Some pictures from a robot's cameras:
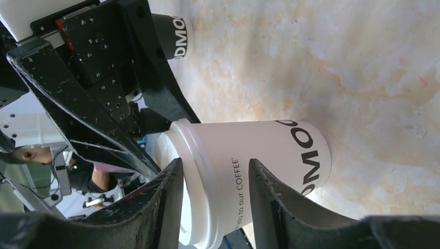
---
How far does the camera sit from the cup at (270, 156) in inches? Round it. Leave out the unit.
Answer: 7
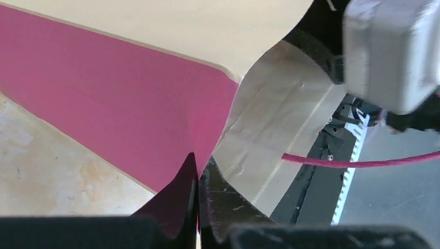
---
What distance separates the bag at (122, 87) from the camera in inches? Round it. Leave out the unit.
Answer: 5
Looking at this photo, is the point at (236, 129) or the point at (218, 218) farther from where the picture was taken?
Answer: point at (236, 129)
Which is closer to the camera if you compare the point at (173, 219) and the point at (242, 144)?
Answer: point at (173, 219)
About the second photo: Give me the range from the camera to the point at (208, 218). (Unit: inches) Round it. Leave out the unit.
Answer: 3
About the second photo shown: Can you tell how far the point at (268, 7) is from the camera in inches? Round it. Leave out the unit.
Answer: 4
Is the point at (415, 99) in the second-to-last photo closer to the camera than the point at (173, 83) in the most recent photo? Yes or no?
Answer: no
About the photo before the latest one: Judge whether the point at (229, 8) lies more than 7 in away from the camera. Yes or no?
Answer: yes
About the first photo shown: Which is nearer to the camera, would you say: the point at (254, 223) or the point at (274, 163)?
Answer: point at (254, 223)
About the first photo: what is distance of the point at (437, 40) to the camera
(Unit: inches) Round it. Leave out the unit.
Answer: 5
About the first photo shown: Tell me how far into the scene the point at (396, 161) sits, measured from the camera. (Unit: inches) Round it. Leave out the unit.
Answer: 6
